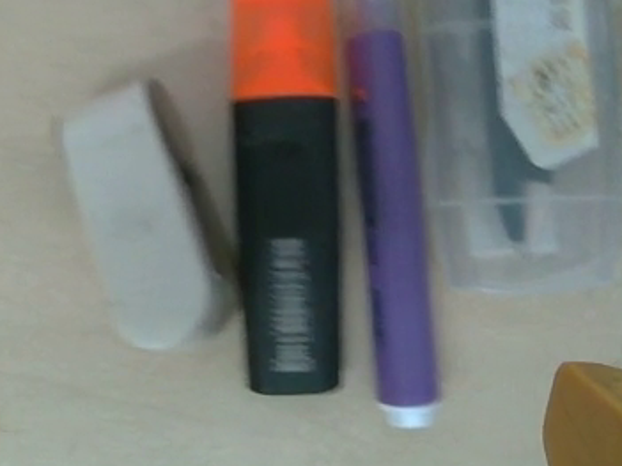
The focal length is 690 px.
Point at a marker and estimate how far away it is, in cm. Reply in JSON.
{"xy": [287, 167], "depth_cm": 17.3}
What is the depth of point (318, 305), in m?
0.172
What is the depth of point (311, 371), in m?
0.171
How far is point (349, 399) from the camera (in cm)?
17.9
